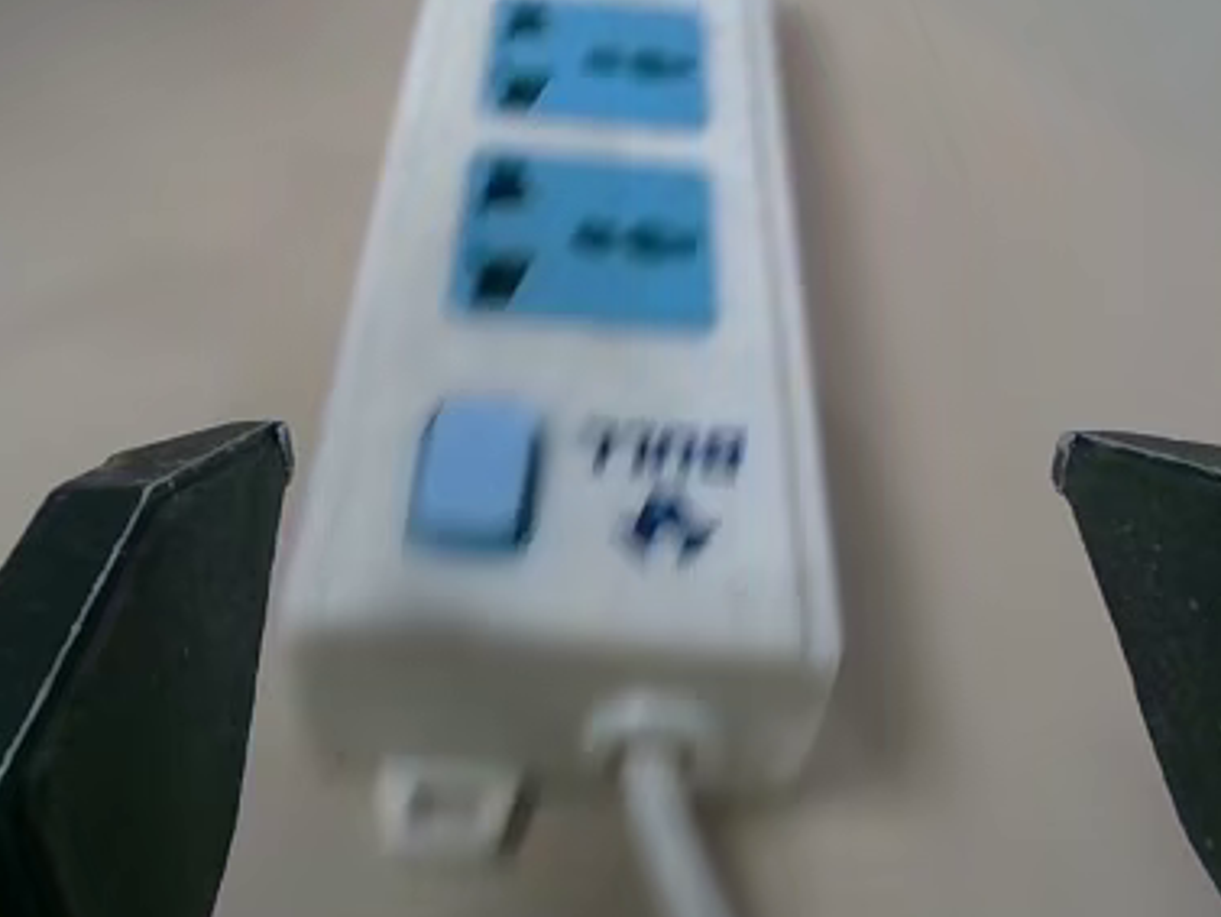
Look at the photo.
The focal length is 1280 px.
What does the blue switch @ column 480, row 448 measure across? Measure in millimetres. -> around 13 mm
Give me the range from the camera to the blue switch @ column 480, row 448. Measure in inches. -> around 5.7 in
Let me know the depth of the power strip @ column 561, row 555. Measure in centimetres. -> around 13.8 cm
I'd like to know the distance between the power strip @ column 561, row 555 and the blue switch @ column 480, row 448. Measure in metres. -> around 0.016 m
